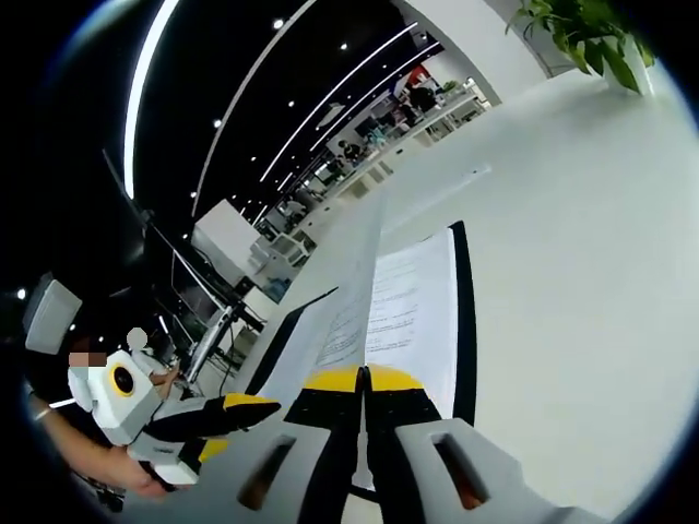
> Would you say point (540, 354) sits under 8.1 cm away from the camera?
no
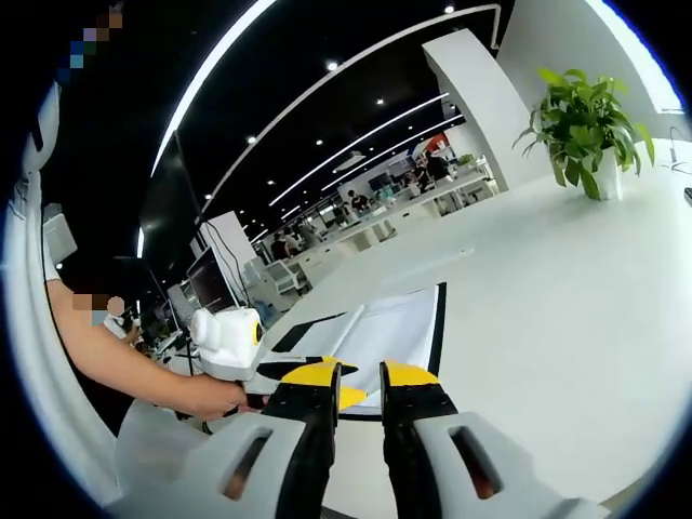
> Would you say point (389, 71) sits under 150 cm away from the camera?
no
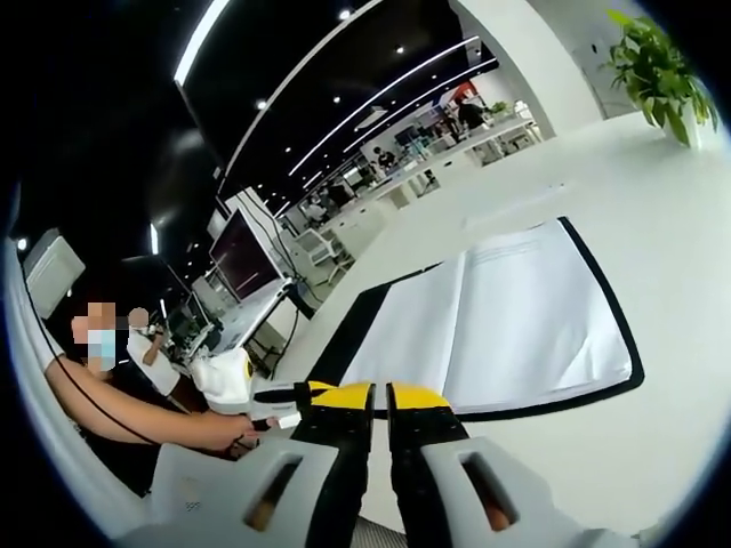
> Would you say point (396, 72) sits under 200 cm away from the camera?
no
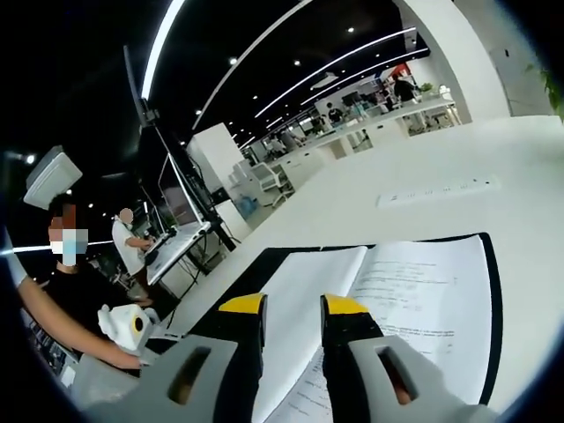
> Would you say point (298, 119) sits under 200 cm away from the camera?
no
